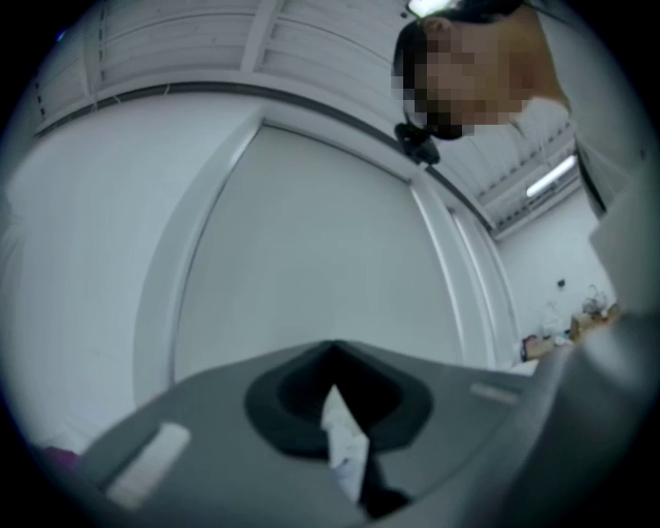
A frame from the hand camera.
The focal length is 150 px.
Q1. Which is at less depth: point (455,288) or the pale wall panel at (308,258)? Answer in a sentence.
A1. The closer one is the pale wall panel at (308,258).

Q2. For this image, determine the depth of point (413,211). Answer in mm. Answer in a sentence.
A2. It's roughly 1211 mm from the lens.

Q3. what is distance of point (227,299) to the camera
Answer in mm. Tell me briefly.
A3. Somewhere near 403 mm.

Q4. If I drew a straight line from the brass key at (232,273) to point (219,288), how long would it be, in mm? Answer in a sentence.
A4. No brass key in view, so I can't say.

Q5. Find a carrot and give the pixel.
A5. There isn't a carrot in this view.

